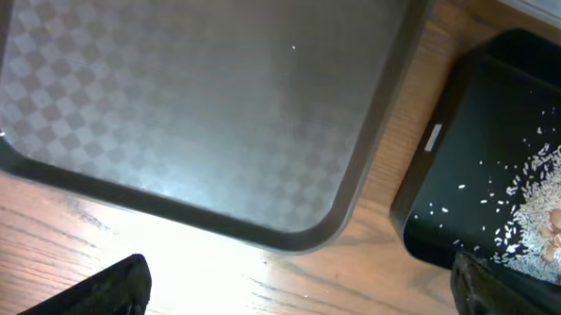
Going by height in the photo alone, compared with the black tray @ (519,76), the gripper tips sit lower.
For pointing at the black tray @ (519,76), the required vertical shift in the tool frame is up.
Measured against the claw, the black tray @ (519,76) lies right.
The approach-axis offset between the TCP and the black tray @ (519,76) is 20.1 centimeters.
